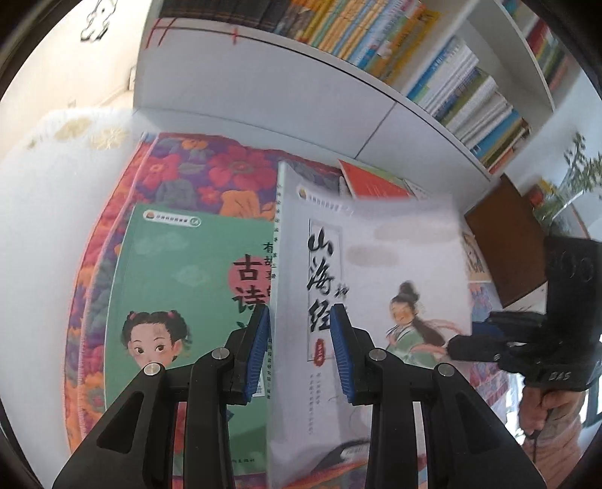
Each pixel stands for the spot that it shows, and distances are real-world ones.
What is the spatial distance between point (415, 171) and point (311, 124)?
31.3 centimetres

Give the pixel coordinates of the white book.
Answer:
(376, 271)

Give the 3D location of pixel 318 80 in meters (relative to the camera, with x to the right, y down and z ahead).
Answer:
(0.035, -0.305, 0.332)

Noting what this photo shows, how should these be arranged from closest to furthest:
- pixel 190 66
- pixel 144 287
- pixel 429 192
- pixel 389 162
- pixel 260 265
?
pixel 144 287, pixel 260 265, pixel 190 66, pixel 389 162, pixel 429 192

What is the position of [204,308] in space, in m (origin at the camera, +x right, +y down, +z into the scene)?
(-0.071, 0.044, 0.161)

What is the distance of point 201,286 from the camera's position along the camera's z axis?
0.169 m

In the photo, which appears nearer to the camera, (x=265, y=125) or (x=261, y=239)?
(x=261, y=239)

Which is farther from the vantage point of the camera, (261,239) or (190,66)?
(190,66)

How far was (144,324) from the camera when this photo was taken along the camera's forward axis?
133 mm

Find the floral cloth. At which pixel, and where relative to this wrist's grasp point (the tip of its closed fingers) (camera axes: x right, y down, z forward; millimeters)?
(210, 169), offset (-113, -140, 140)

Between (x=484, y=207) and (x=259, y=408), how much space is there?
87.2 cm

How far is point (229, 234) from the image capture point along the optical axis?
20.5cm

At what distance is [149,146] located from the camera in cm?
25.3

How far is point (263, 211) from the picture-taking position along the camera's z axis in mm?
269

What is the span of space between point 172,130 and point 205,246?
255 mm

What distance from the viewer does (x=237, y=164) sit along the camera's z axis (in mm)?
296

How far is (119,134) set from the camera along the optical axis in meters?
0.252

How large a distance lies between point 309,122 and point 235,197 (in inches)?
10.30

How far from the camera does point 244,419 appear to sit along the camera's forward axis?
4.93 inches
